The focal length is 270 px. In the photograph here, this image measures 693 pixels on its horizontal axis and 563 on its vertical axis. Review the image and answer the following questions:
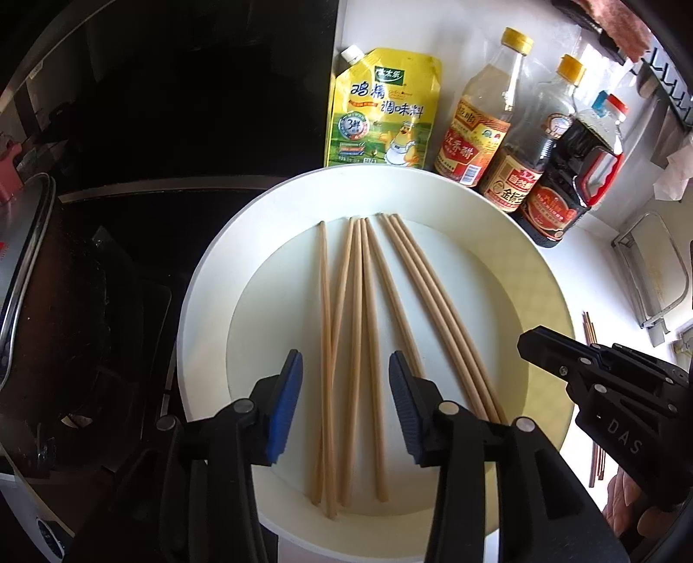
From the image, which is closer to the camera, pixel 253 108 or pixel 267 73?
pixel 267 73

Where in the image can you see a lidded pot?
(30, 277)

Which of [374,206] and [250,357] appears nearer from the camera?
[250,357]

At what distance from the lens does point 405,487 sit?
143mm

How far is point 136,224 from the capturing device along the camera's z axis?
0.815ft

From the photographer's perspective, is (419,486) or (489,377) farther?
(489,377)

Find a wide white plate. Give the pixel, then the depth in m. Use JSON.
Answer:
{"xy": [487, 208], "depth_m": 0.210}

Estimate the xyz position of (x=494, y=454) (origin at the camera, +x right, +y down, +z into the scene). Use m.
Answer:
(0.046, 0.051, 0.062)

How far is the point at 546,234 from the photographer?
28.9 cm

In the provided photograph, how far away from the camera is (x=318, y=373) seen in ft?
0.583

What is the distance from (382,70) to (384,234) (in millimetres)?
198

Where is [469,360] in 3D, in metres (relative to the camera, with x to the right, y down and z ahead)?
(0.098, 0.056, 0.190)

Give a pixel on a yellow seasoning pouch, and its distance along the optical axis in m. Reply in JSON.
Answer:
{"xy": [381, 113], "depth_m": 0.260}

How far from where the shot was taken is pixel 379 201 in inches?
9.32

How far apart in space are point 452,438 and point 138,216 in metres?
0.380

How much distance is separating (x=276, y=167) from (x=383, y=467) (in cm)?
30.8

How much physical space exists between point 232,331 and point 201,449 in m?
0.132

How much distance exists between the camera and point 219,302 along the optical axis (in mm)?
167

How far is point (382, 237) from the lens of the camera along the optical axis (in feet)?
0.789

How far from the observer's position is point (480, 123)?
20.9 centimetres
